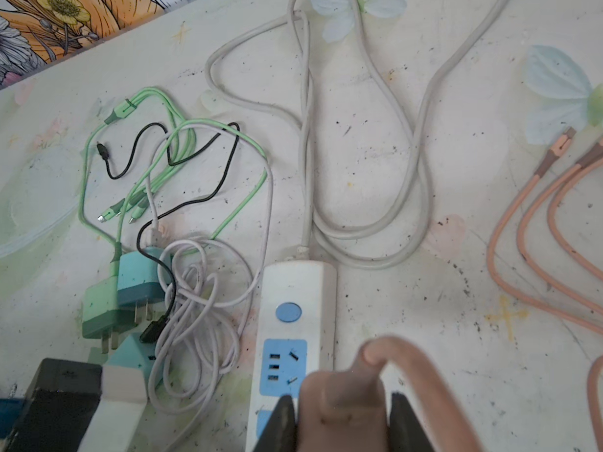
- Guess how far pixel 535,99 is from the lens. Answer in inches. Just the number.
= 9.0
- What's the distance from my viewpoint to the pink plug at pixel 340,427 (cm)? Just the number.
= 7.7
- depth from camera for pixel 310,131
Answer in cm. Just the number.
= 30.7
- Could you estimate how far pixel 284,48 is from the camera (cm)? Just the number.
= 36.8
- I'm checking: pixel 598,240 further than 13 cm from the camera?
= Yes
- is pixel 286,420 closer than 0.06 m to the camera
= No
